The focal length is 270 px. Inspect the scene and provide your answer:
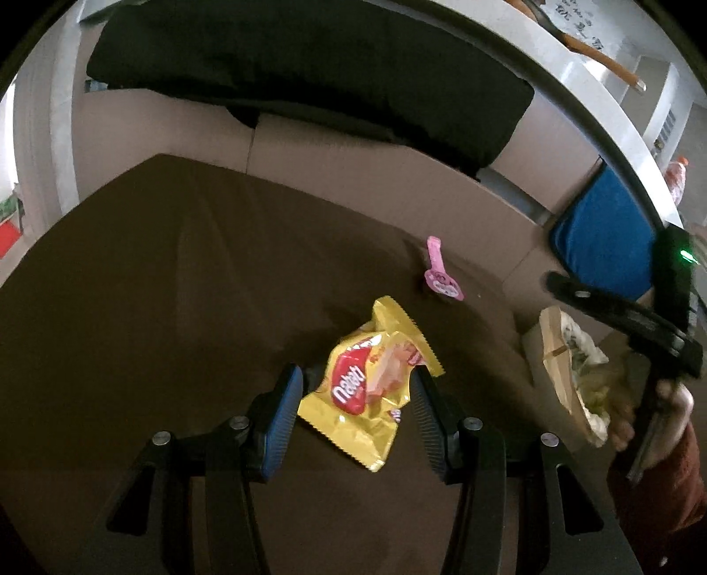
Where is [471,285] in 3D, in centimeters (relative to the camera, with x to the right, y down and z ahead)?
(15.9, -1.9, 34.8)

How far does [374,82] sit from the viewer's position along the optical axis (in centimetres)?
22.2

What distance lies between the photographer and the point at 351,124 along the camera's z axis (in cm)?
26.7

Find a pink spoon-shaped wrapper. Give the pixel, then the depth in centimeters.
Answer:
(442, 274), 30.2 centimeters

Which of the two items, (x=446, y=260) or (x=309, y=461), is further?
(x=446, y=260)

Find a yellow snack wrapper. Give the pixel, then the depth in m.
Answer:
(375,384), 0.177 m

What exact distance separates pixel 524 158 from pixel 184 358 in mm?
416

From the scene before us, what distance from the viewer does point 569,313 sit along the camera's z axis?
1.413 feet

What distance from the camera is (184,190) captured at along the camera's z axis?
10.12 inches

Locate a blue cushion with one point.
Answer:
(601, 239)

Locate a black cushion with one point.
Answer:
(309,66)

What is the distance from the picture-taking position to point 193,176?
281mm

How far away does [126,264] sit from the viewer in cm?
16.8

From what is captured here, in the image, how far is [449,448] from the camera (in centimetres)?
6.9

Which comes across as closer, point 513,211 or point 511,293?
point 513,211

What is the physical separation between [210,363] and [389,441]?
124mm

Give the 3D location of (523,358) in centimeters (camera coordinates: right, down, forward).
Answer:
(21.4, 7.5, 29.2)

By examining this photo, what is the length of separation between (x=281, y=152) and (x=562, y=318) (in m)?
0.513

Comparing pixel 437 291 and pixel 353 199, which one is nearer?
pixel 437 291

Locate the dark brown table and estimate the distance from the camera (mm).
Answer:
(154, 288), 169 mm

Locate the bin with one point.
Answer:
(570, 367)

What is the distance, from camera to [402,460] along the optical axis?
0.525 feet

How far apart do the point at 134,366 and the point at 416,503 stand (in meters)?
0.206
